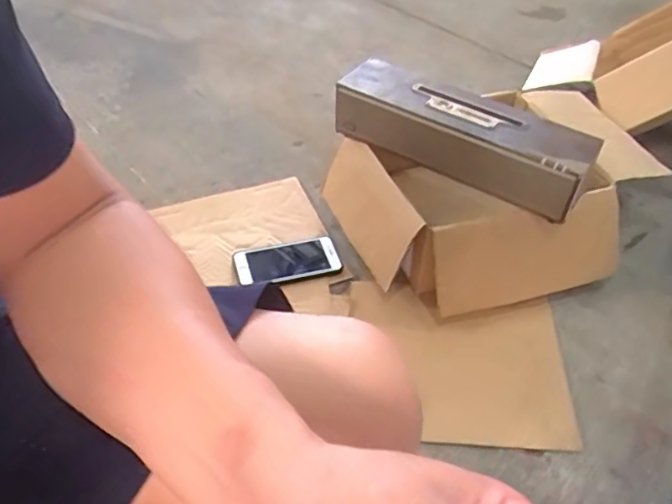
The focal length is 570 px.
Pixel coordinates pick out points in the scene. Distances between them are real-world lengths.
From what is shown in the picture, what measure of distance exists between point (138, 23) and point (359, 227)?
0.99 m

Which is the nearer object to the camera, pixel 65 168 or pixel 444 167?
pixel 65 168

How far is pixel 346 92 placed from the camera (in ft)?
2.98

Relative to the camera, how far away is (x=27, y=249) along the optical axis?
0.34 m

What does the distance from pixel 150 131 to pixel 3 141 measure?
96.4cm

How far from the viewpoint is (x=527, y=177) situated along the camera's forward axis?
0.79m

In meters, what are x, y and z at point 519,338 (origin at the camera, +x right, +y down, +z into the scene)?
(0.266, 0.125, 0.809)

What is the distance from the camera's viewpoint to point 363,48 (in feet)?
4.85

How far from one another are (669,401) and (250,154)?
2.758 feet

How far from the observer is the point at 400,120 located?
861 mm

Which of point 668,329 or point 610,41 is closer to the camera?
point 668,329

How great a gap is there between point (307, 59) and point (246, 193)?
683 mm

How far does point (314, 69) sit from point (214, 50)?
26.4cm

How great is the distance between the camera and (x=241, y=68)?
144.6cm

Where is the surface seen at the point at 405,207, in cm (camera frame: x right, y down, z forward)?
(10.1, -6.5, 82.1)

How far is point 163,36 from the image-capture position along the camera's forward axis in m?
1.49

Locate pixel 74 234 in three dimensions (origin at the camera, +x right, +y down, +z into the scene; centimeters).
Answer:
(-15.1, -1.0, 33.9)

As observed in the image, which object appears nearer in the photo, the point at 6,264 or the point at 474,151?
the point at 6,264

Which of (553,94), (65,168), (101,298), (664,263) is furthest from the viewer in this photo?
(553,94)

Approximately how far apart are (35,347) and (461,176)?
0.64 m

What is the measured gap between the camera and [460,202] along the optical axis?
3.174 feet

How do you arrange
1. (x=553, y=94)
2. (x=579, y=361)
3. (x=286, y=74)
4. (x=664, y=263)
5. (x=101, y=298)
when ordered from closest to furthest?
(x=101, y=298) < (x=579, y=361) < (x=664, y=263) < (x=553, y=94) < (x=286, y=74)

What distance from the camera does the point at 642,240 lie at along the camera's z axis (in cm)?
100.3
